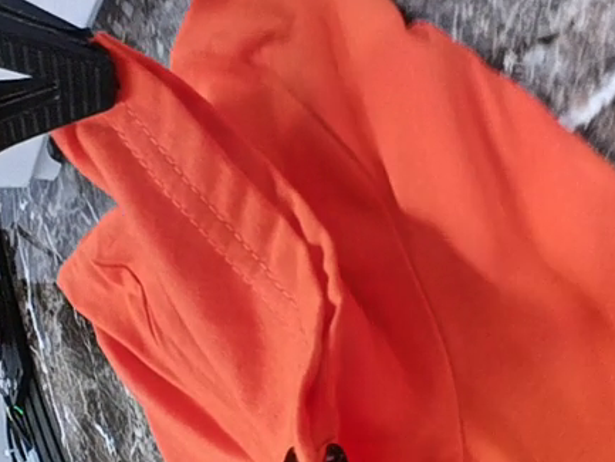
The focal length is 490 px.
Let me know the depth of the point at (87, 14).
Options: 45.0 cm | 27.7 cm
27.7 cm
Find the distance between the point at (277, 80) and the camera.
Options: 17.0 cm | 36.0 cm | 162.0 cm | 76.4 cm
17.0 cm
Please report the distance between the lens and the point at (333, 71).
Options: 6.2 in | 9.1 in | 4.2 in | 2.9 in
6.2 in
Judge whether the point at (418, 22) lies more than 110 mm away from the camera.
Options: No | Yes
Yes
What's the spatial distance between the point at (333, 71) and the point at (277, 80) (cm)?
2.4 cm.
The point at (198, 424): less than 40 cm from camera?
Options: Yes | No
Yes
